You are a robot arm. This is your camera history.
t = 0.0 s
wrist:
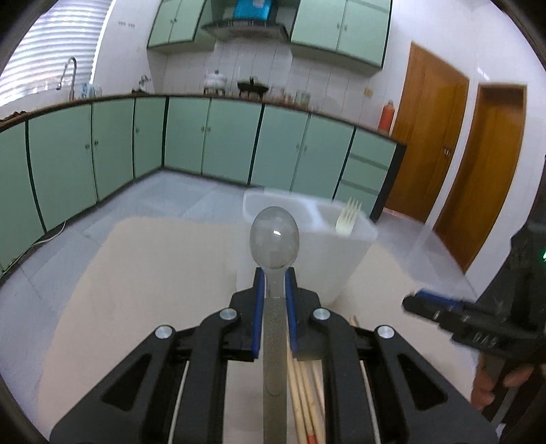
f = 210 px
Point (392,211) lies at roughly 2.2 metres from the camera.
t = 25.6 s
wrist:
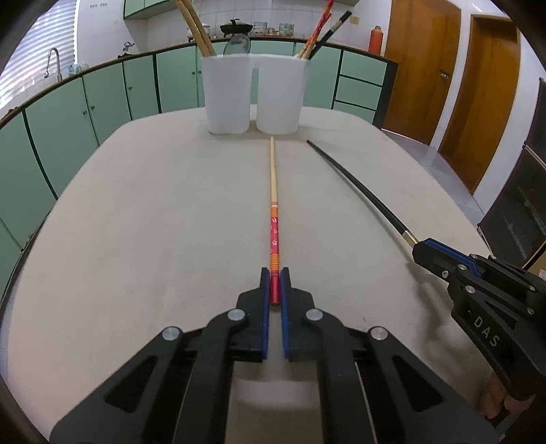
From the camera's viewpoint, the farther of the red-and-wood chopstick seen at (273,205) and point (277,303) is the red-and-wood chopstick seen at (273,205).
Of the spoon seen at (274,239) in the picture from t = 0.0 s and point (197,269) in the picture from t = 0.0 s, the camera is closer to the spoon seen at (274,239) in the picture from t = 0.0 s.
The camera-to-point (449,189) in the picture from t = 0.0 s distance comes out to 1.8 metres.
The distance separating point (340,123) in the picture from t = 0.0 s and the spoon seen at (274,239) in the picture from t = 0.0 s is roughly 1.5 metres.
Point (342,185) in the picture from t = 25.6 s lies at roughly 0.2 metres from the camera.
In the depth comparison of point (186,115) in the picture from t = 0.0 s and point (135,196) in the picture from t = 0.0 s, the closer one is point (135,196) in the picture from t = 0.0 s.
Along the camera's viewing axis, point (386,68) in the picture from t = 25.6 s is 1.1 metres out.
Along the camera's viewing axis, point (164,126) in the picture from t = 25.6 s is 0.3 metres out.
